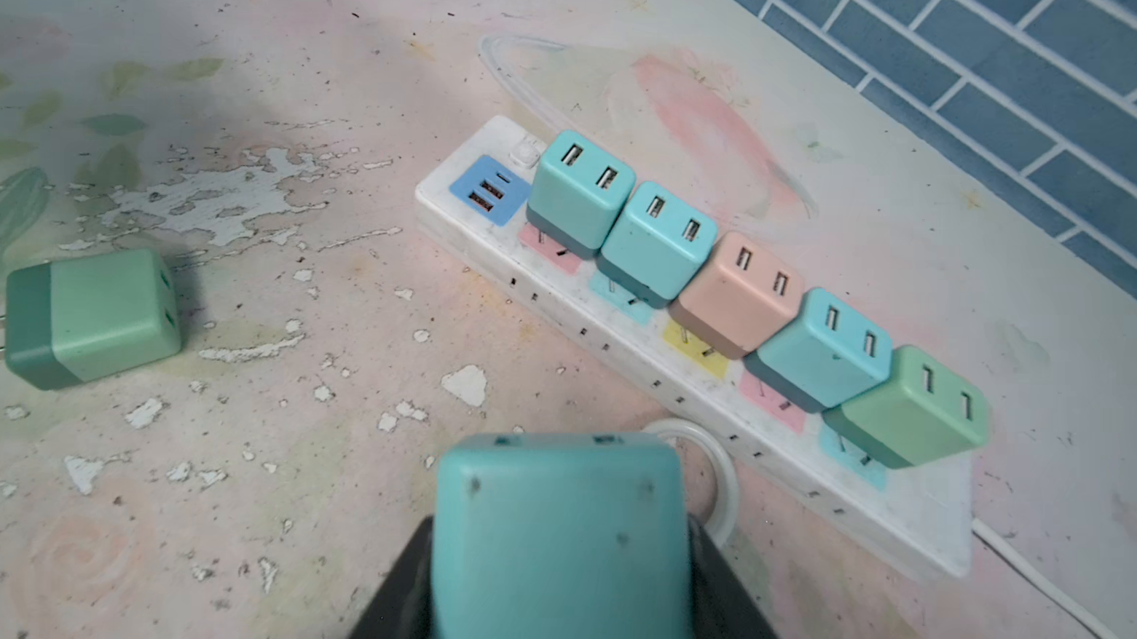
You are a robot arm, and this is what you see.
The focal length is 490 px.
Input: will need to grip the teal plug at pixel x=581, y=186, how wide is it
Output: 40 mm
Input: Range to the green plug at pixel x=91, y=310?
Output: 186 mm
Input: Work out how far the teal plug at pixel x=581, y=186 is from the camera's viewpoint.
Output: 213 mm
